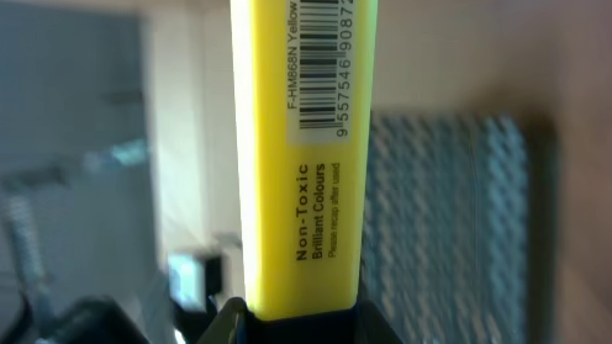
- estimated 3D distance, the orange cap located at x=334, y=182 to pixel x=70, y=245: orange cap not found
- est. distance pixel x=543, y=255 to pixel x=395, y=279: 0.192 meters
- pixel x=41, y=69 distance from pixel x=37, y=80: 0.072 meters
- barcode label (x, y): x=321, y=53
